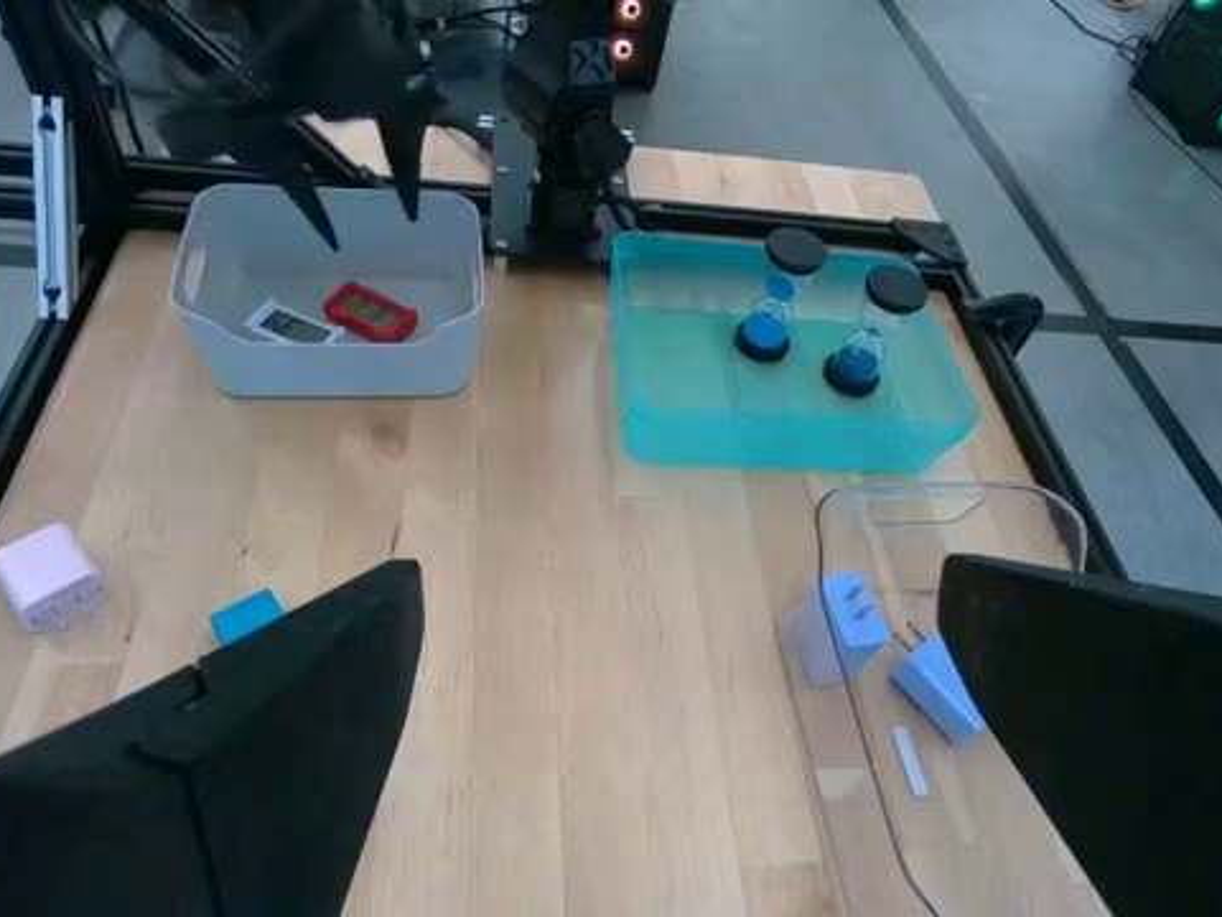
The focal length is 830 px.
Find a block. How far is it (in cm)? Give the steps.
Position in the image: (49, 582)
Endpoints: (25, 536), (74, 623)
Size in pixels = sqrt((74 - 25)^2 + (623 - 536)^2) = 100 px
True size: about 5.4 cm
Depth = focal length * true size / size in pixels = 830 * 5.4 / 100 = 44.8 cm
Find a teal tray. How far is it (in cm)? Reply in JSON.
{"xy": [683, 309], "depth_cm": 70.3}
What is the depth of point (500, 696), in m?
0.469
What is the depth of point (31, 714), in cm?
42.2
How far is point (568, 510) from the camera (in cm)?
55.5
